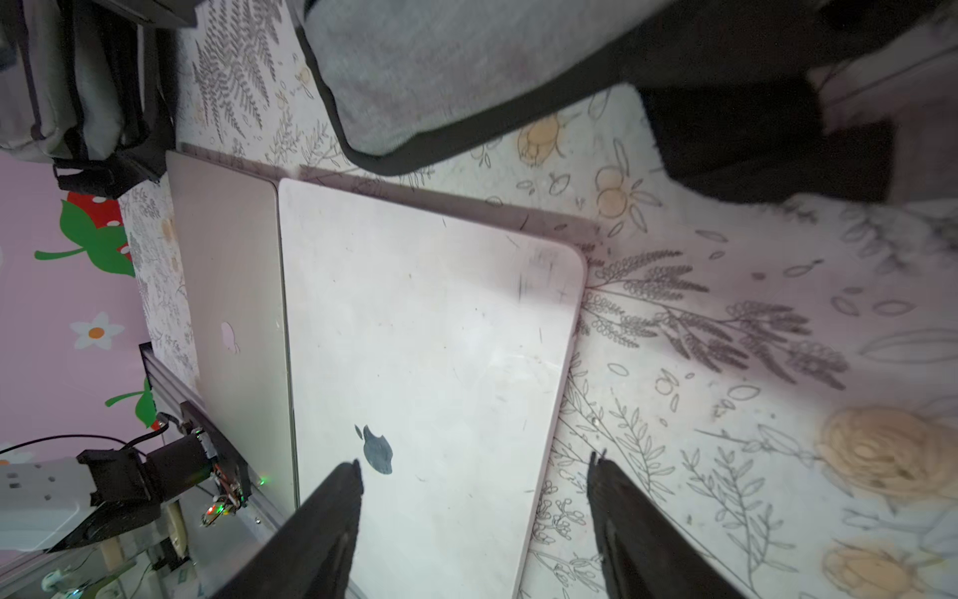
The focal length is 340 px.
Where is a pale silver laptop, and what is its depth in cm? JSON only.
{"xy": [224, 202], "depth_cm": 27.8}
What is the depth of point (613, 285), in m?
0.13
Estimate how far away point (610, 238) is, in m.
0.13
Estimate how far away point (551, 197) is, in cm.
13.7
